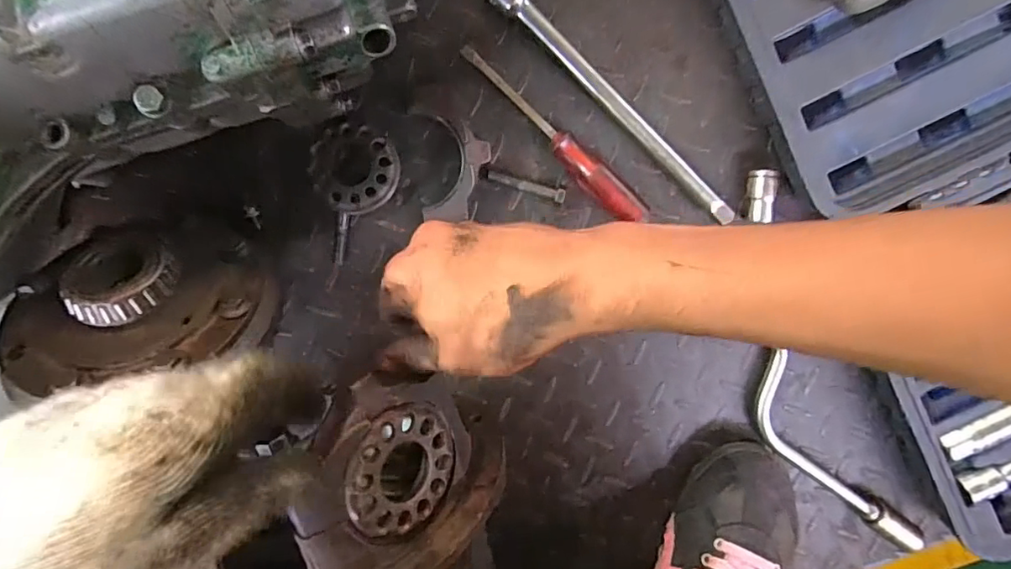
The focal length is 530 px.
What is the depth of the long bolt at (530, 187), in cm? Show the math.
Opposite edges: (484, 171), (565, 198)
Physical size ≈ 6.4 cm
Apparent size = √((565 − 484)² + (198 − 171)²) = 85 px
Distance = focal length × physical size ÷ apparent size = 530 × 6.4 ÷ 85 = 39.9 cm
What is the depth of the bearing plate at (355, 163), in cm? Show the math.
Opposite edges: (354, 124), (354, 216)
Physical size ≈ 6.9 cm
Apparent size = 216 − 124 = 92 px
Distance = focal length × physical size ÷ apparent size = 530 × 6.9 ÷ 92 = 39.8 cm
